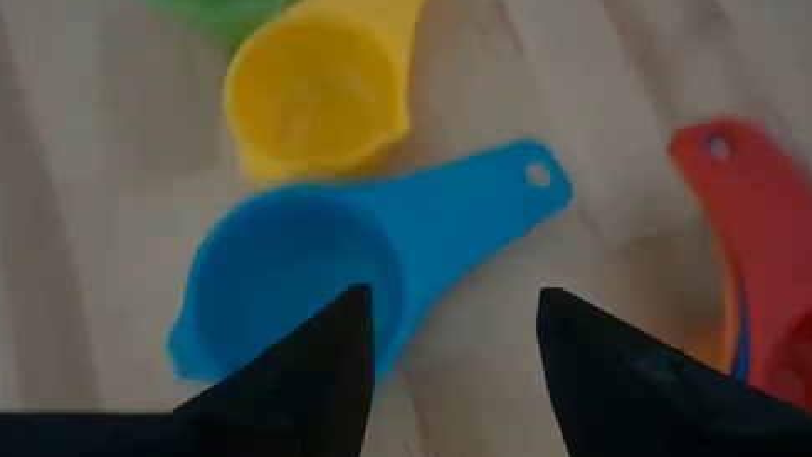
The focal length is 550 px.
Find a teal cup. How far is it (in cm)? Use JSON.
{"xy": [290, 278], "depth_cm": 18.9}
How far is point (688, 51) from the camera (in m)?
0.229
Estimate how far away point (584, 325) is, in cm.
8.7
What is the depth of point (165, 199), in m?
0.212
